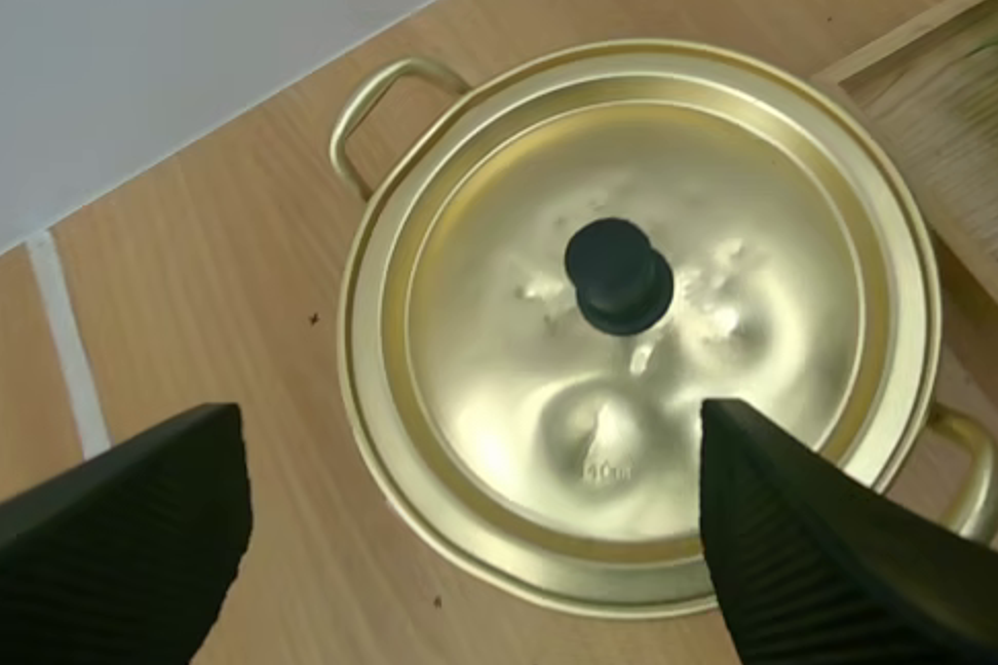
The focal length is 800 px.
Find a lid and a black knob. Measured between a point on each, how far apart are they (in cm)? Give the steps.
Lid: at (635, 232), depth ~ 20.5 cm
Black knob: at (621, 278), depth ~ 20.1 cm
Offset in the image plane ~ 1.2 cm
Depth offset = 20.5 - 20.1 = 0.4 cm
Distance = sqrt(offset in the image plane**2 + depth offset**2) = sqrt(1.2**2 + 0.4**2) = 1.3 cm
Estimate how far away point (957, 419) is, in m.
0.191
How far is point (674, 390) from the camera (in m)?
0.213
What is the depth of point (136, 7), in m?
0.306
